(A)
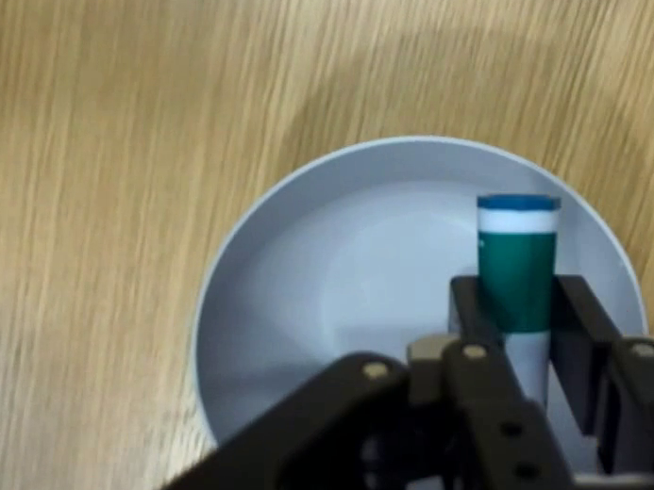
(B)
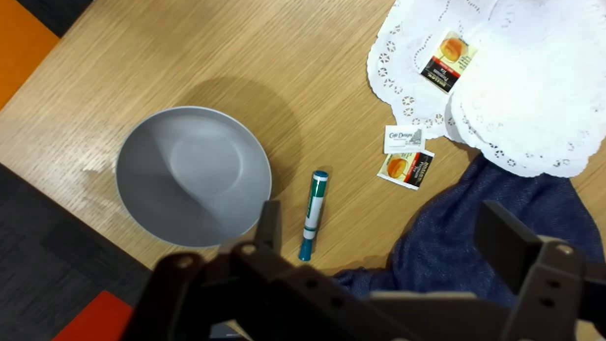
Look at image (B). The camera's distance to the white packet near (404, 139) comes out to 478 mm.
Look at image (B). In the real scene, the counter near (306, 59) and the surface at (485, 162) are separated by 288 mm, point to point.
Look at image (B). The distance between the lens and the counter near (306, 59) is 437 mm.
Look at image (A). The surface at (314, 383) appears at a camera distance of 117 mm.
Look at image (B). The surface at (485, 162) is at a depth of 502 mm.
